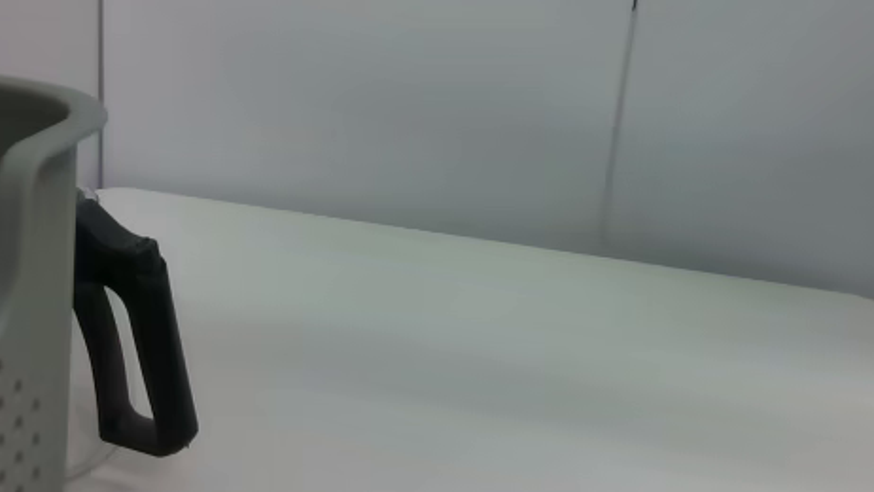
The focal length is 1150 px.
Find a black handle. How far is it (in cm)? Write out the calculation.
Position in the image: (114, 260)
Edges: (105, 210), (154, 455)
Apparent span = sqrt((154 - 105)**2 + (455 - 210)**2) = 250 px
Actual span ~ 10.4 cm
Distance from the camera = focal length * actual span / apparent span = 1150 * 10.4 / 250 = 47.8 cm
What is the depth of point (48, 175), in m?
0.279
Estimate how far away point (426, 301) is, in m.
0.725
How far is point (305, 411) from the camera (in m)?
0.575
